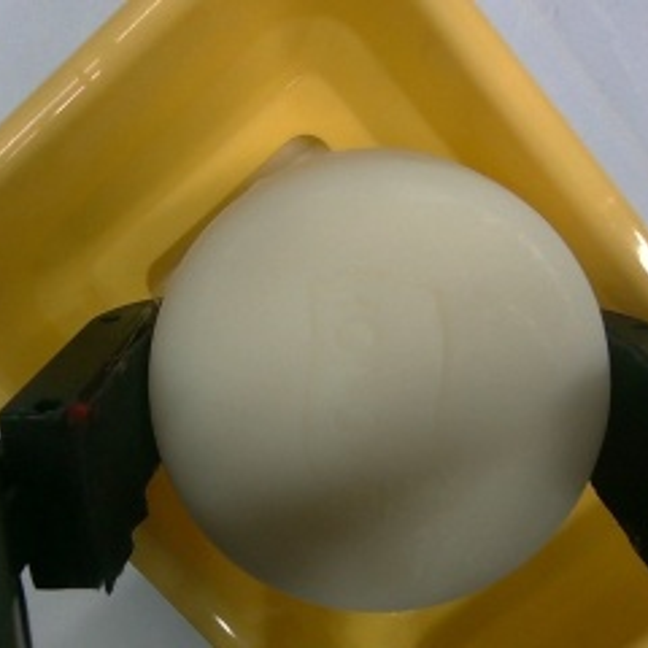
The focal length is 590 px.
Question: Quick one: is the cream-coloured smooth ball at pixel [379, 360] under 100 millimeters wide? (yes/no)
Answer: yes

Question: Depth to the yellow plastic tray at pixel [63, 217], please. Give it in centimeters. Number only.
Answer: 10.1

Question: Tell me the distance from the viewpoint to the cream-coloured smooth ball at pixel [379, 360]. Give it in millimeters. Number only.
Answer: 69

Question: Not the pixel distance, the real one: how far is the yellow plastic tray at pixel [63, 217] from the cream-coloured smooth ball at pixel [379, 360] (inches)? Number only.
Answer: 2.5

